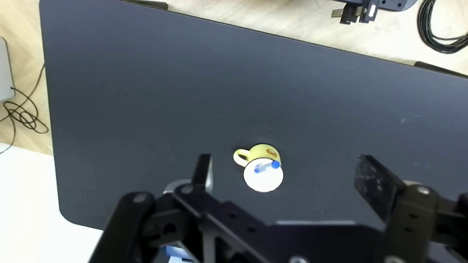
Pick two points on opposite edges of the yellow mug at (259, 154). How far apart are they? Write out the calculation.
True span ≈ 11.4 cm
Endpoints: (233, 156), (278, 153)
Span in the image = √((278 - 233)² + (156 - 153)²) = 45 px
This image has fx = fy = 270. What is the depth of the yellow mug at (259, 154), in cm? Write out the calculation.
Distance from the camera = focal length · true span / span in the image = 270 · 11.4 / 45 = 68.4 cm
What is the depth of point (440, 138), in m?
0.647
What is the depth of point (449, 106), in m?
0.613
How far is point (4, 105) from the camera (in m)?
1.612
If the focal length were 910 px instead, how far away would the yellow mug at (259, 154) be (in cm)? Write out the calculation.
Distance from the camera = focal length · true span / span in the image = 910 · 11.4 / 45 = 230.5 cm
